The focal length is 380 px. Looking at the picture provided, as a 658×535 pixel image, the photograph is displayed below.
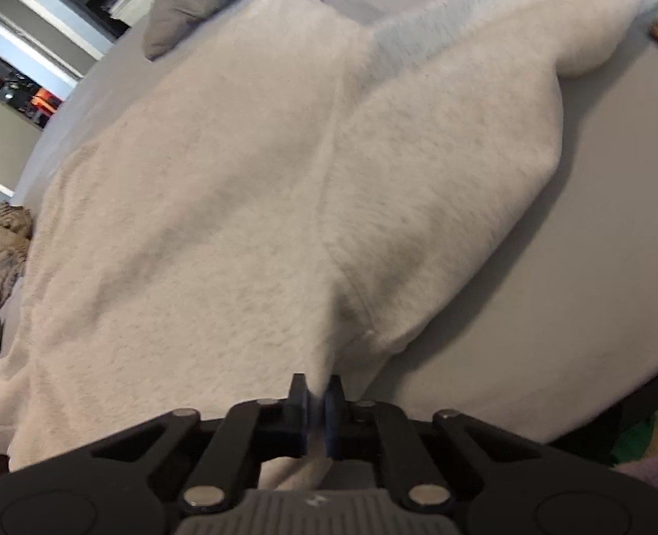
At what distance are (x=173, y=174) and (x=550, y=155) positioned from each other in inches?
12.40

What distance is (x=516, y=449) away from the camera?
2.71 inches

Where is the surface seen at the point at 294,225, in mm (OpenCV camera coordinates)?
(-20, -25, 228)

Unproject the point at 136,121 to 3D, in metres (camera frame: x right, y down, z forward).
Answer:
(-0.272, -0.214, 0.474)

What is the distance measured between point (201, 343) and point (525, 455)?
0.203m

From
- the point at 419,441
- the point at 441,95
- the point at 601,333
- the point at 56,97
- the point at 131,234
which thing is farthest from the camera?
the point at 56,97

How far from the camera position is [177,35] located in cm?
61.0

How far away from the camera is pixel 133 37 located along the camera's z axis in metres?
1.029

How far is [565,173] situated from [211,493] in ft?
0.672

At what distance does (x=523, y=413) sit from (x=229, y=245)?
20.1cm

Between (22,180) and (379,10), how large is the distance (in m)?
1.409

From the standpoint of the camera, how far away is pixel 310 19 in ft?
1.054

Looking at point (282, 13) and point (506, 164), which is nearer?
point (506, 164)

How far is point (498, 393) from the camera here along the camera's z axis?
0.148 m

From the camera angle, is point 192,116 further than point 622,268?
Yes

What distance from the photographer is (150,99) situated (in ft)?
1.630

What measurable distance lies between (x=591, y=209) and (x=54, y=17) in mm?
2911

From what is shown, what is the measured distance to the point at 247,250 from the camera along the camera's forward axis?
0.789 ft

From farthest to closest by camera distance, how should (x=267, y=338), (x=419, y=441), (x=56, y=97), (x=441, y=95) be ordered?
(x=56, y=97) → (x=267, y=338) → (x=441, y=95) → (x=419, y=441)

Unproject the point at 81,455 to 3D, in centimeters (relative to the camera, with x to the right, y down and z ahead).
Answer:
(-4.8, 3.6, 5.7)

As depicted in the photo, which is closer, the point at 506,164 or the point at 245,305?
the point at 506,164

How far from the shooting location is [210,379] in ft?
0.701

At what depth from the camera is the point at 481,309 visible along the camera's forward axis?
167mm
